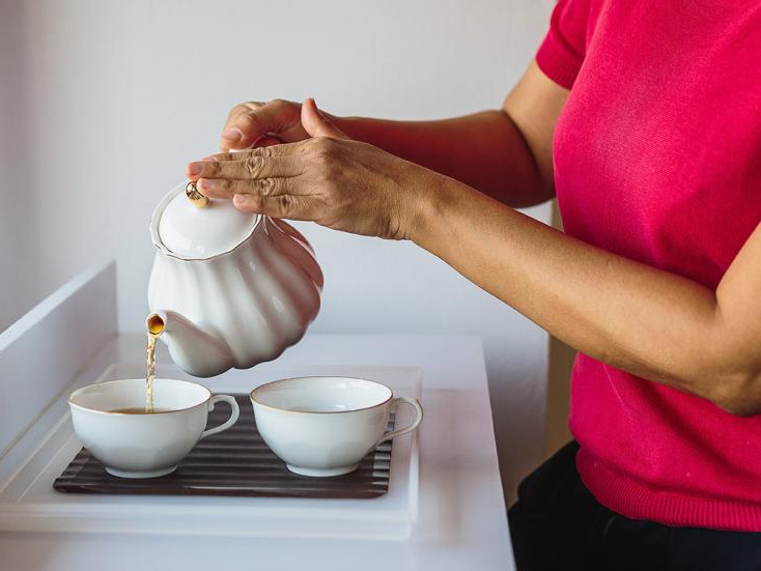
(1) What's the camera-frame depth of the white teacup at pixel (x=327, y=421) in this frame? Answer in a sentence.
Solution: The white teacup at pixel (x=327, y=421) has a depth from the camera of 111.9 cm.
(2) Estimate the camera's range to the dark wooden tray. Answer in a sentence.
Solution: As far as I can tell, the dark wooden tray is 117.1 cm from the camera.
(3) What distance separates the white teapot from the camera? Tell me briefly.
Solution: The white teapot is at a depth of 115.1 cm.
